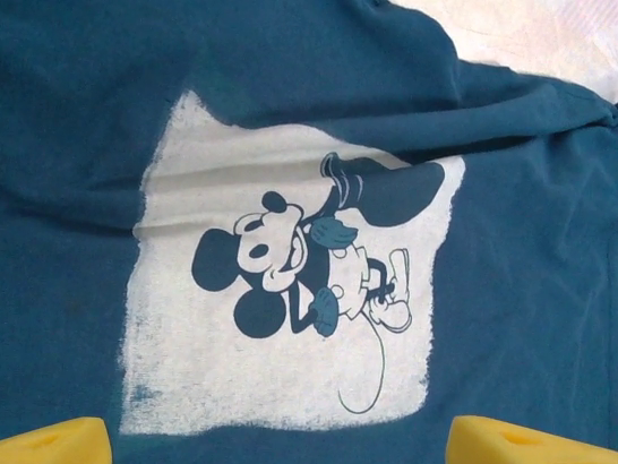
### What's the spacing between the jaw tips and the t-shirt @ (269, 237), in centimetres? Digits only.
13.3

